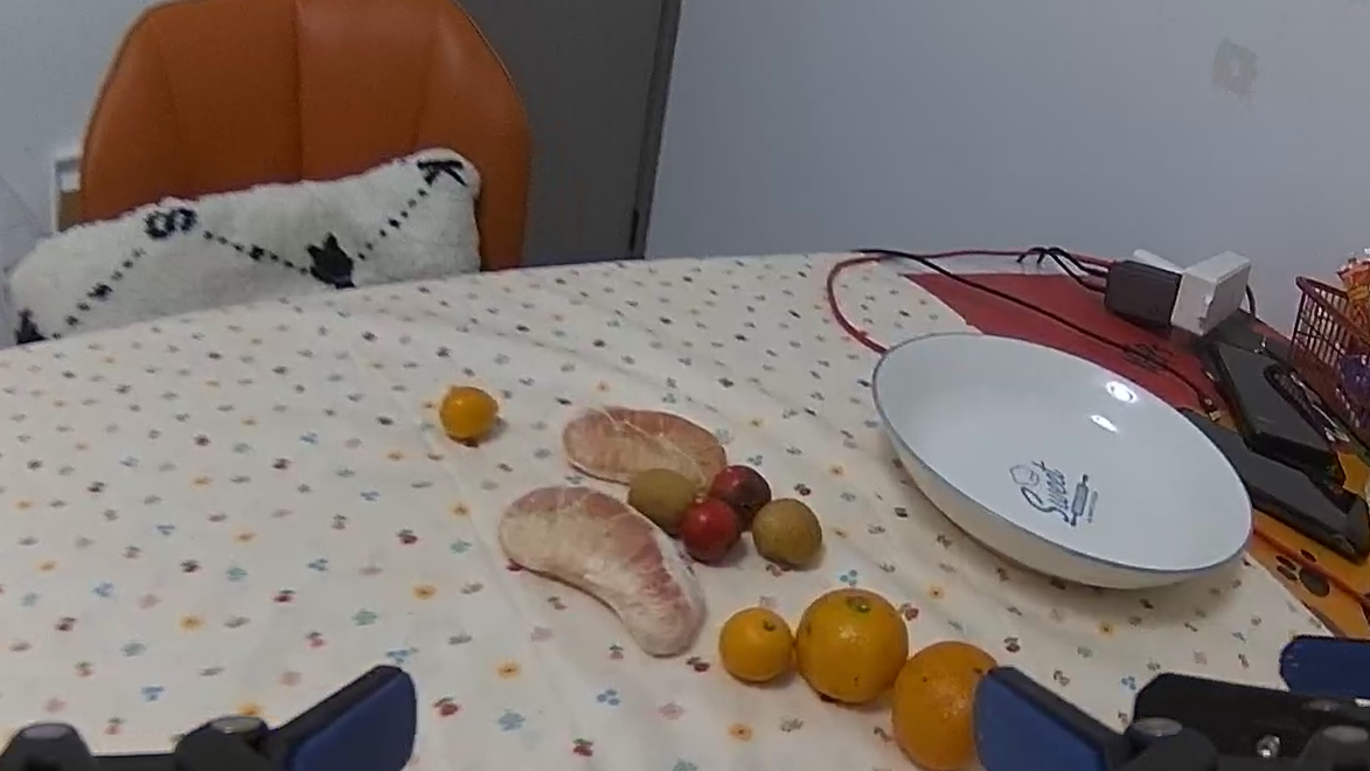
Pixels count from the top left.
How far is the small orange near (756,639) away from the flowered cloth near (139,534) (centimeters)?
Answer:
about 24.8 centimeters
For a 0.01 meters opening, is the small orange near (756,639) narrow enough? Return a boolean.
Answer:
false
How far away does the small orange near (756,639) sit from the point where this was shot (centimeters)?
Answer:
about 28.8 centimeters
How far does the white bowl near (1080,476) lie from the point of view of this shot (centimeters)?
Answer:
about 43.6 centimeters
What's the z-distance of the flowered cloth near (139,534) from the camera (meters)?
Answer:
about 0.300 meters
